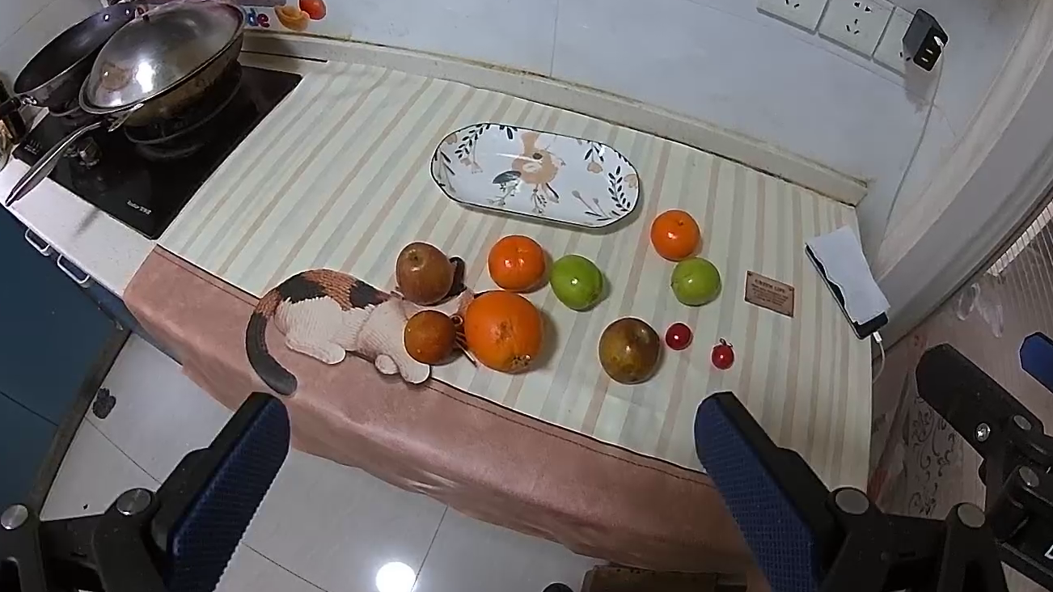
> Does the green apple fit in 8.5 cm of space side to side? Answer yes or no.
Yes
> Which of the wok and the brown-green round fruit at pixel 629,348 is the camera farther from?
The farther one is the wok.
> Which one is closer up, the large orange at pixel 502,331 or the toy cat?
The large orange is closer.
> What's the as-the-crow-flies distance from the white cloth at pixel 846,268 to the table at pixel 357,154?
Roughly 71.6 cm.
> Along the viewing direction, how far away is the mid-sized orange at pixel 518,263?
Somewhere near 53.2 cm.
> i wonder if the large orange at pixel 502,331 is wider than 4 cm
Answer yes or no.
Yes
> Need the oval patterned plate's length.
Looks like 27.8 cm.
